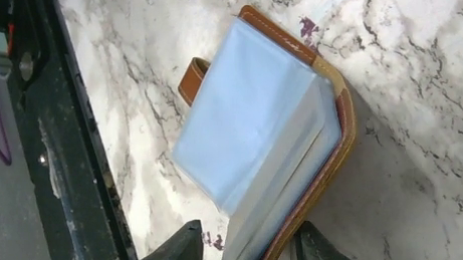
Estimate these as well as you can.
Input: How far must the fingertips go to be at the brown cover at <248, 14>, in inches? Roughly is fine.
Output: Approximately 5 inches
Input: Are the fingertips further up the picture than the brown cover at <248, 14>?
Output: No
